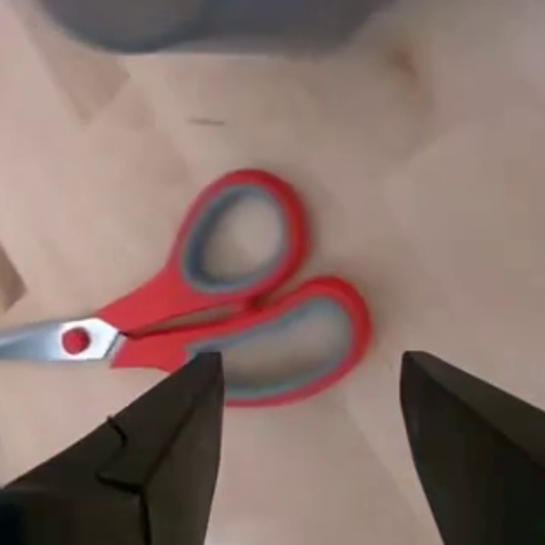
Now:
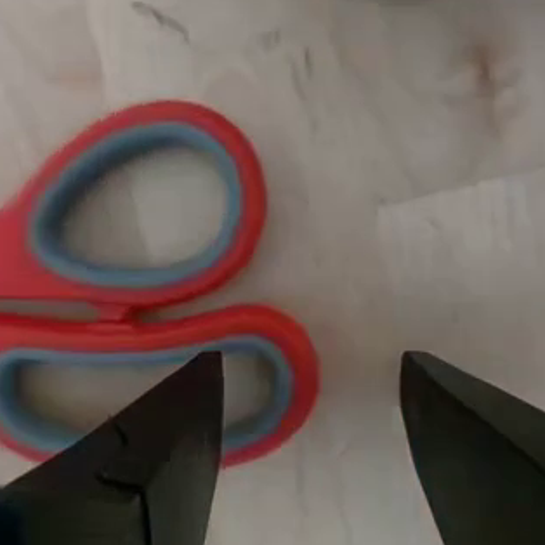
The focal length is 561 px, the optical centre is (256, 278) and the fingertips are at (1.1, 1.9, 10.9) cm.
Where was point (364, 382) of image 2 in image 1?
[409, 303]
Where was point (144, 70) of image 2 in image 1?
[209, 156]
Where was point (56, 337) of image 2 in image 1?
[216, 329]
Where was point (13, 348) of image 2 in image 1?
[196, 342]
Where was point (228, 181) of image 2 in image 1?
[274, 207]
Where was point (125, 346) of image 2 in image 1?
[256, 320]
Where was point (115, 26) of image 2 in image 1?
[185, 136]
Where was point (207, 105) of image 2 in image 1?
[249, 166]
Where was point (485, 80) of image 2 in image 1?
[408, 74]
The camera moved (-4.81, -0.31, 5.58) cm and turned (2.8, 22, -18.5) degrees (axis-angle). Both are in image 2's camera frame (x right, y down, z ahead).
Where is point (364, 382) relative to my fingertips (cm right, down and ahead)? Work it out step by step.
In image 1: (409, 303)
Lens distortion: small
With the camera's turn undone = (409, 303) rotated by (-2.8, -22, 18.5) degrees = (174, 341)
Shift in x = 174 − 364 = -190 px
Pixels from centre = 174 − 256 = -82 px
Depth = (focal length × move right − pixels from centre × move ahead) ÷ shift = (561 × (-4.81) − (-82) × 5.58) ÷ (-190) = (-2698.41 − (-457.56)) ÷ (-190) = -2240.85 ÷ (-190) = 11.8 cm
Right of the camera = (x − centre x) × depth ÷ focal length = (364 − 256) × 11.8 ÷ 561 = 2.3 cm
Down from the camera = (y − centre y) × depth ÷ focal length = (382 − 278) × 11.8 ÷ 561 = 2.2 cm
Offset = (right, down, depth) − fingertips = (2.3, 2.2, 11.8) − (1.1, 1.9, 10.9) = (1.2, 0.3, 0.9) cm
Would the fingertips close on that exact spot? maybe
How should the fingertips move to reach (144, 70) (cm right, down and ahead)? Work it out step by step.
In image 1: (209, 156)
Lens distortion: small
With the camera's turn undone = (209, 156) rotated by (-2.8, -22, 18.5) degrees = (22, 128)
Shift in x = 22 − 144 = -122 px
Pixels from centre = 22 − 256 = -234 px
Depth = (focal length × move right − pixels from centre × move ahead) ÷ shift = (561 × (-4.81) − (-234) × 5.58) ÷ (-122) = (-2698.41 − (-1305.72)) ÷ (-122) = -1392.69 ÷ (-122) = 11.4 cm
Right of the camera = (x − centre x) × depth ÷ focal length = (144 − 256) × 11.4 ÷ 561 = -2.3 cm
Down from the camera = (y − centre y) × depth ÷ focal length = (70 − 278) × 11.4 ÷ 561 = -4.2 cm
Offset = (right, down, depth) − fingertips = (-2.3, -4.2, 11.4) − (1.1, 1.9, 10.9) = (-3.4, -6.1, 0.5) cm
Would the fingertips close on that exact spot? no
